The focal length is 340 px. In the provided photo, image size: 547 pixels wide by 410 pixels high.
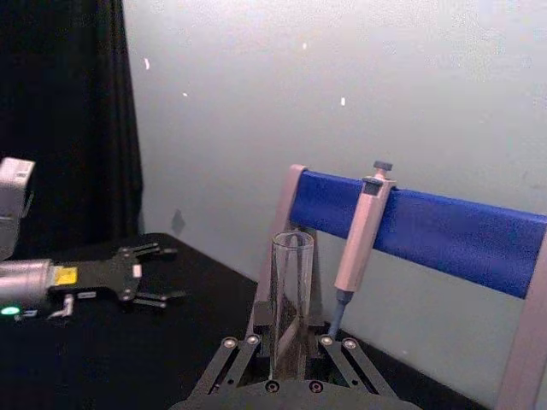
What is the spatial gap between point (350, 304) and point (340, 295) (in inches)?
8.11

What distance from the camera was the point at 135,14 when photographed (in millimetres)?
871

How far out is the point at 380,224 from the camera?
13.62 inches

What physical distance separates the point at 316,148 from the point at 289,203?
149 mm

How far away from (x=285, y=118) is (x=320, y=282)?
28.2 centimetres

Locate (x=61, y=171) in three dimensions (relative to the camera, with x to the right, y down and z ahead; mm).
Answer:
(-576, -93, 915)

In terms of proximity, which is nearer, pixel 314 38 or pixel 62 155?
pixel 314 38

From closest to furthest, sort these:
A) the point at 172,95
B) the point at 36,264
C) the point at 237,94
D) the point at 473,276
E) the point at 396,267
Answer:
the point at 473,276 → the point at 36,264 → the point at 396,267 → the point at 237,94 → the point at 172,95

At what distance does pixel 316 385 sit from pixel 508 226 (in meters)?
0.248

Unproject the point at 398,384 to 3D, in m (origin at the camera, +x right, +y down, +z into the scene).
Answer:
(0.165, 0.234, 0.433)

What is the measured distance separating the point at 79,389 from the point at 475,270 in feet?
1.490

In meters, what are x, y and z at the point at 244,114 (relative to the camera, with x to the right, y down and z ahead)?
(-0.053, -0.175, 0.644)

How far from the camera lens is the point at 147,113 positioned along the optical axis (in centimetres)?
91.3

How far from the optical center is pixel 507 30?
0.343m

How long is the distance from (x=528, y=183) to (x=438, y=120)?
11.8 centimetres

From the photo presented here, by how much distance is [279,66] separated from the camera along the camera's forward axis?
565 millimetres

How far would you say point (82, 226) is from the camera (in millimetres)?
984

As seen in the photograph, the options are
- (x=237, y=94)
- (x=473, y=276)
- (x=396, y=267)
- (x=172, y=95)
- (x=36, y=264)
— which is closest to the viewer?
(x=473, y=276)

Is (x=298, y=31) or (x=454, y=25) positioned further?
(x=298, y=31)

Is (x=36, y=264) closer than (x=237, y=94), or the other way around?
(x=36, y=264)

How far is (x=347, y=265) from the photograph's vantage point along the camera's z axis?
337 mm

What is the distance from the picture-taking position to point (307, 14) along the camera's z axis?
0.509m

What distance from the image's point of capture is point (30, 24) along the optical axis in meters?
0.808
